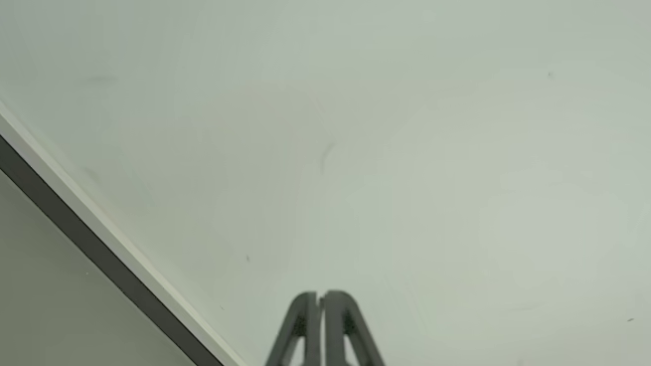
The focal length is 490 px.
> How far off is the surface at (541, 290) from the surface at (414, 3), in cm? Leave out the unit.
38.5
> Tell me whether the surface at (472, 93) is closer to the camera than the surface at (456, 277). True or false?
True.
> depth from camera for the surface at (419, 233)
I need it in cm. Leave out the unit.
58.9
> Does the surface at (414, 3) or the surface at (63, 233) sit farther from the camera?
surface at (63, 233)
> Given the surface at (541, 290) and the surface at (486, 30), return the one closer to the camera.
surface at (486, 30)
